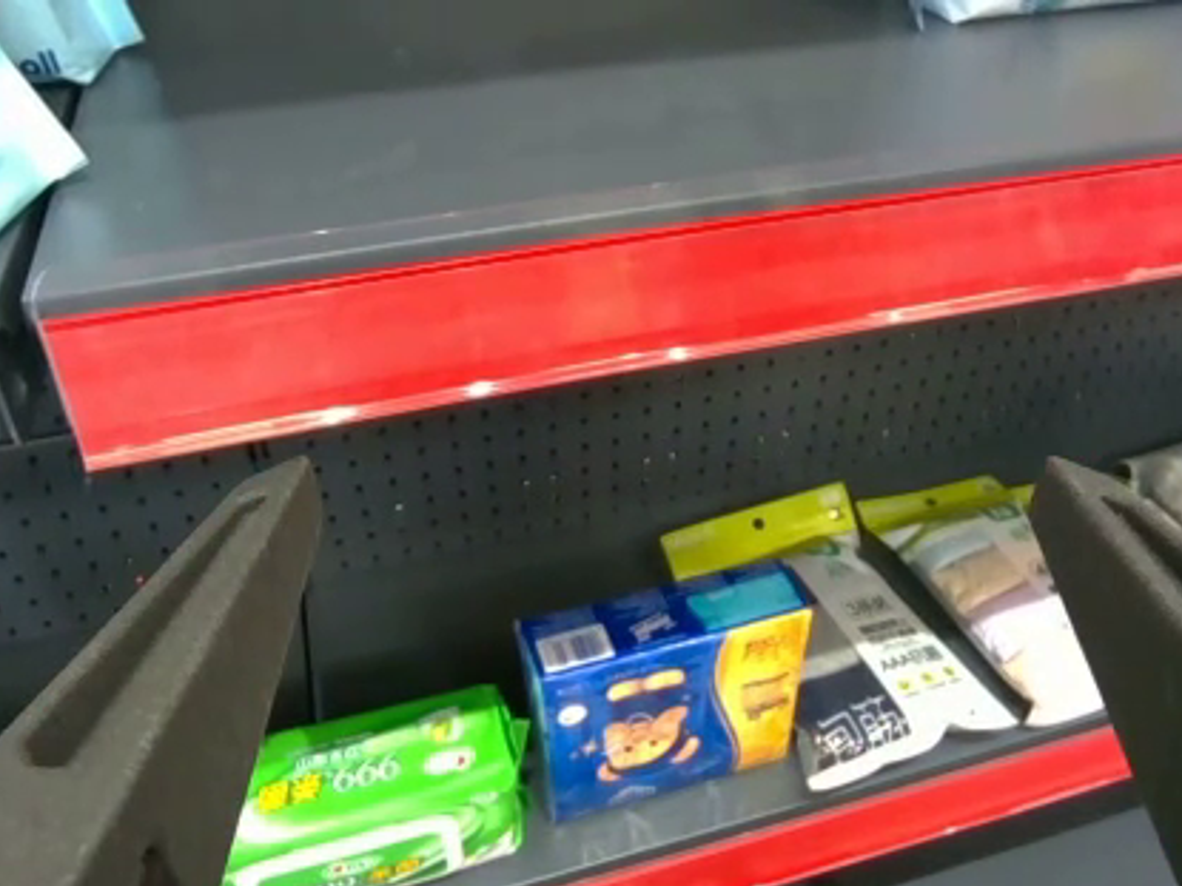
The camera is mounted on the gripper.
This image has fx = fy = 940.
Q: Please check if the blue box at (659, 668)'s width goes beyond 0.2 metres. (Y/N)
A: N
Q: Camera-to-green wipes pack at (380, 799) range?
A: 0.488 metres
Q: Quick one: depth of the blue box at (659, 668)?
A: 0.507 metres
